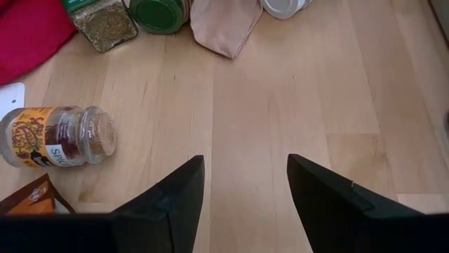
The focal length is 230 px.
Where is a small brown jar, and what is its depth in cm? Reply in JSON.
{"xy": [59, 136], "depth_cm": 13.9}
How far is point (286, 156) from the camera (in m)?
0.180
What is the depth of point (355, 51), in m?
0.219
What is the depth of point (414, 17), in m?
0.238
